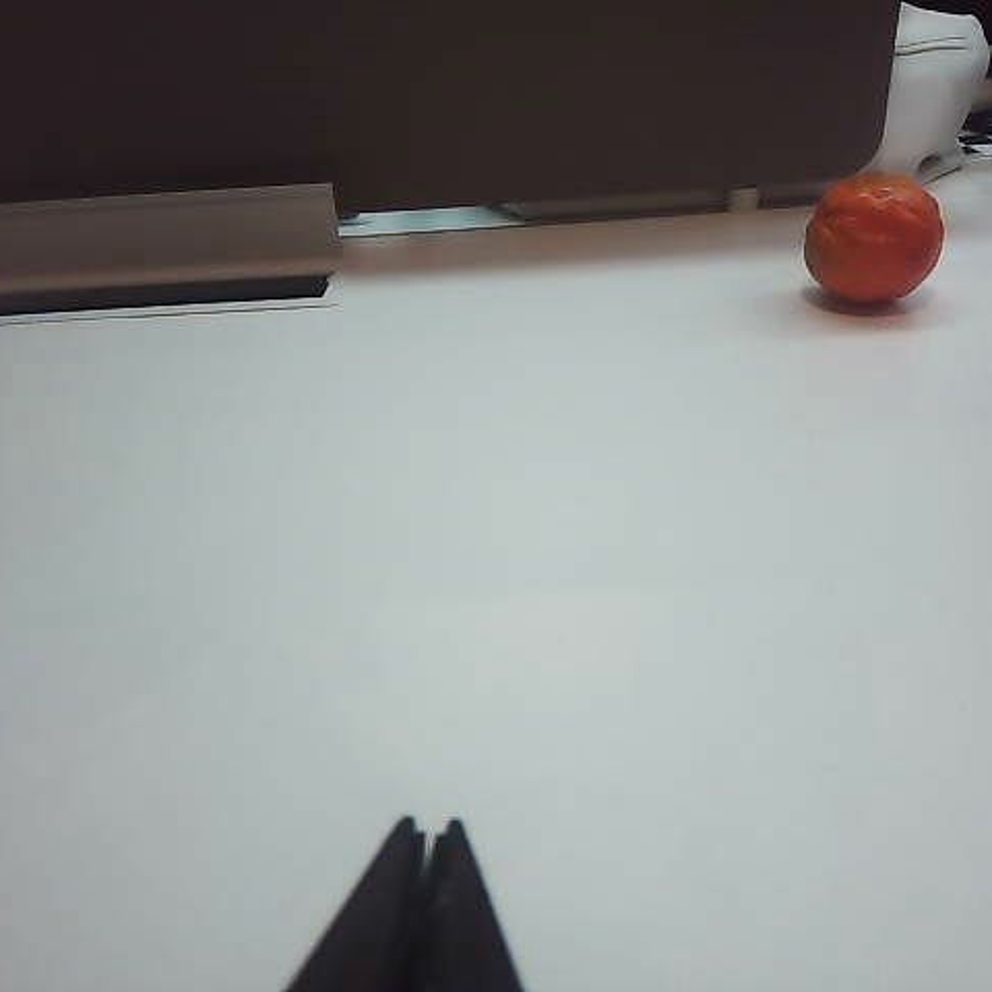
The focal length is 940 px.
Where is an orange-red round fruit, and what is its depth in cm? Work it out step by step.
Position in the image: (877, 228)
Endpoints: (874, 172), (874, 302)
Size in pixels = 302 - 172 = 130 px
Real size ≈ 7.5 cm
Depth = focal length · real size / size in pixels = 940 · 7.5 / 130 = 54.2 cm
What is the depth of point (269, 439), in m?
0.483
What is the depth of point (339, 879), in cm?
26.1
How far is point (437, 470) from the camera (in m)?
0.447
